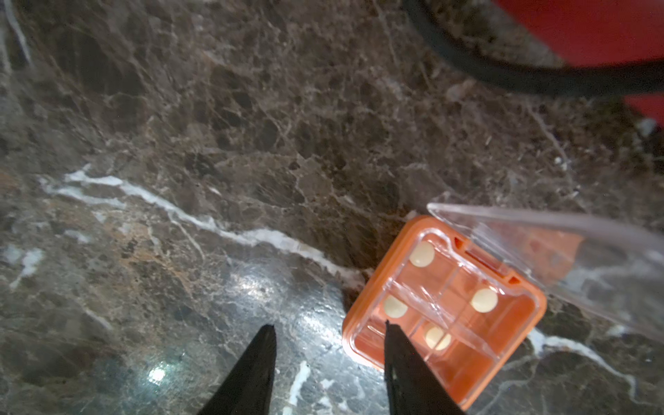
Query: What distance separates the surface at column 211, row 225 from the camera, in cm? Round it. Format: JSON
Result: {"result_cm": 11}
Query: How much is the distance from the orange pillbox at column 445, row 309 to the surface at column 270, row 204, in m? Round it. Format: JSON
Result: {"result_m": 0.09}
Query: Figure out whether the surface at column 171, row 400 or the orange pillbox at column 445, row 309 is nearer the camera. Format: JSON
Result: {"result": "orange pillbox at column 445, row 309"}
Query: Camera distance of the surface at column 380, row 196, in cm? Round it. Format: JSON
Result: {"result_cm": 11}
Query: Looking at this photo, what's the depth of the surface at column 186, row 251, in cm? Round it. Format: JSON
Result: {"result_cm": 11}
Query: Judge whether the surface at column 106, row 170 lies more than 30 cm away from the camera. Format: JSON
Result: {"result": false}
